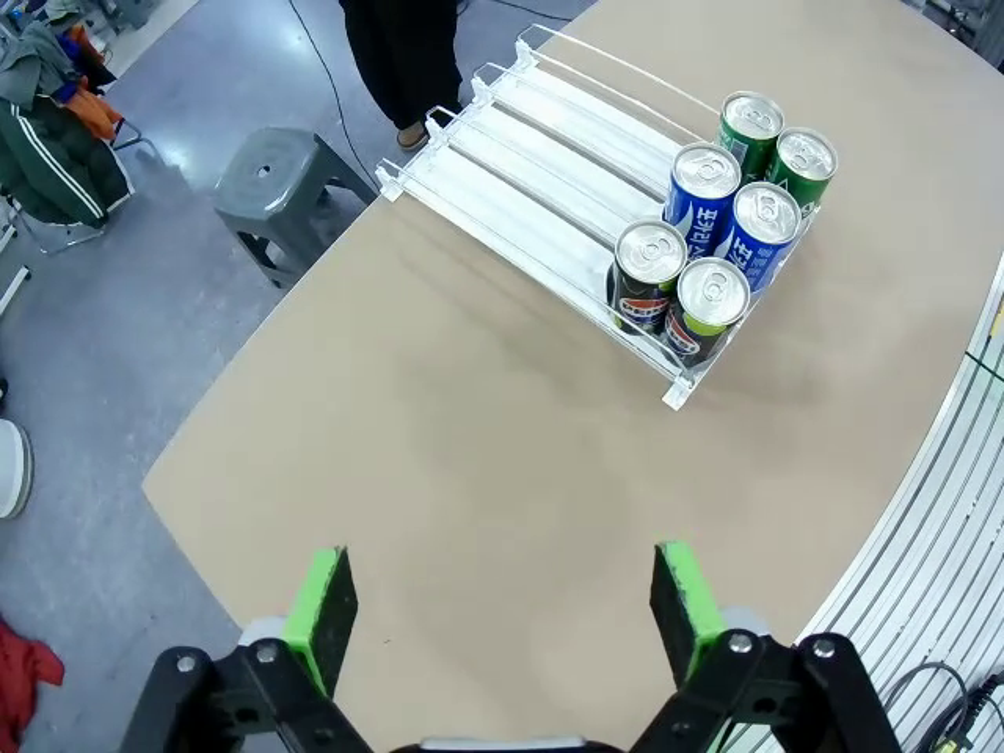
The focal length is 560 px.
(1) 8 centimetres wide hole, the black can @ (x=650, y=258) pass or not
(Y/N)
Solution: Y
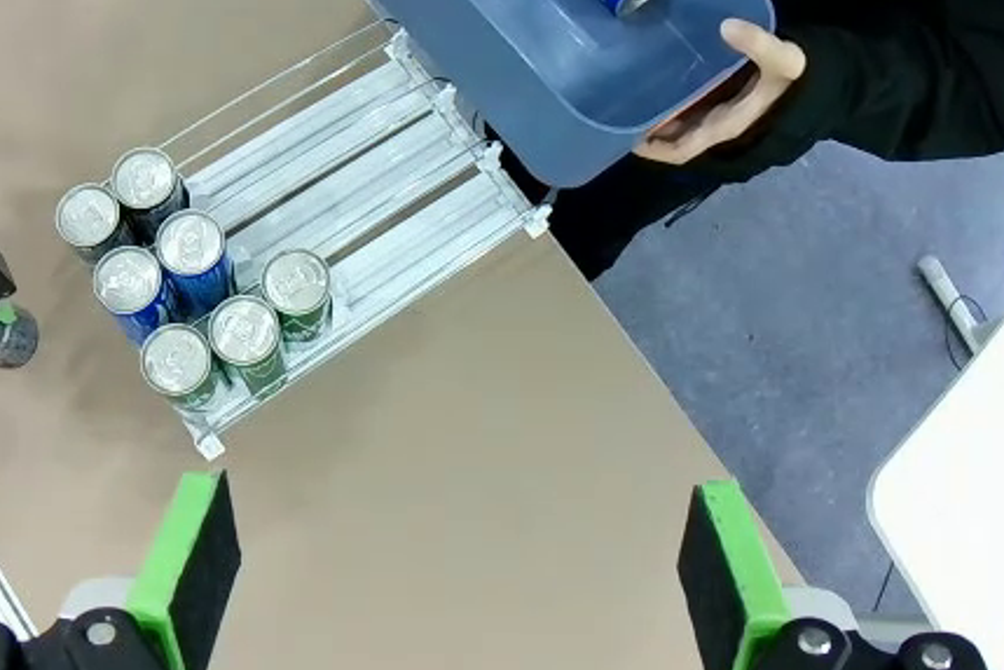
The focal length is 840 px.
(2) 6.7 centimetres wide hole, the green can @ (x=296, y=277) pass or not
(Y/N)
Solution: Y
